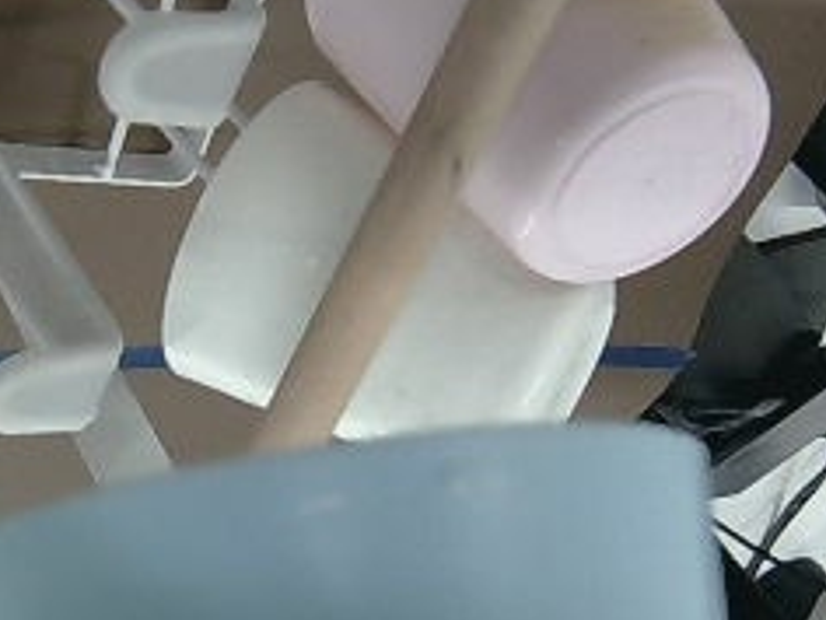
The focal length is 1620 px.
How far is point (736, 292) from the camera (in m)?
0.746
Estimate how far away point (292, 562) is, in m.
0.101
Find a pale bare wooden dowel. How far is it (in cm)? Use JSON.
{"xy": [372, 267], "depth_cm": 27.3}
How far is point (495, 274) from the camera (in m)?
0.322
